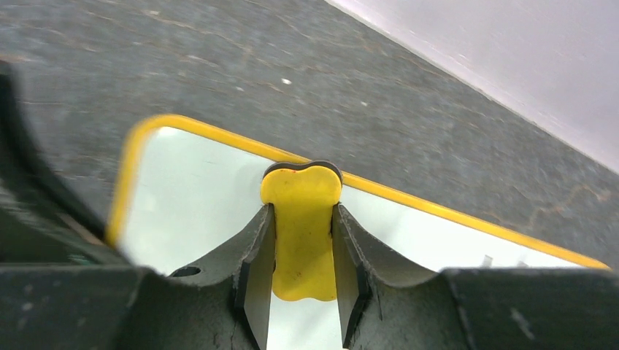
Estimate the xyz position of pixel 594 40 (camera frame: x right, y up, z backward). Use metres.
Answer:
(0.341, 0.161, -0.373)

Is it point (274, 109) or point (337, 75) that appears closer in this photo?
point (274, 109)

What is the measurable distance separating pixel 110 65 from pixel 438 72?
15.87 inches

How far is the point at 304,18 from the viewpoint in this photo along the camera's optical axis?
398 mm

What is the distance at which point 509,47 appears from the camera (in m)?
0.416

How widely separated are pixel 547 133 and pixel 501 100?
0.292 feet

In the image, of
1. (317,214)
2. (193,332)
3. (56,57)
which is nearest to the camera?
(193,332)

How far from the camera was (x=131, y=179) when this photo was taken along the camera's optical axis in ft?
0.500

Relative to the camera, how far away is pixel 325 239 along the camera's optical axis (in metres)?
0.145

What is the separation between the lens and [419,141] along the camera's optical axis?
0.391 metres

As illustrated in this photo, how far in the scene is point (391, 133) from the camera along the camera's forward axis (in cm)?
38.2

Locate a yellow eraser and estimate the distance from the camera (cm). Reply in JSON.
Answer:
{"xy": [301, 186], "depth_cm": 14.0}

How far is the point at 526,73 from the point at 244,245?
1.642 ft

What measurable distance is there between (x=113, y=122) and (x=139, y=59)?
2.91 inches

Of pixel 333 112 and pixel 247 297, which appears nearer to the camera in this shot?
pixel 247 297

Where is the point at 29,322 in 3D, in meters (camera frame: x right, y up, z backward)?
(-0.027, -0.014, -0.031)

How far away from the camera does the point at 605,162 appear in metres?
0.496

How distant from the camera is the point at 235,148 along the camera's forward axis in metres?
0.148
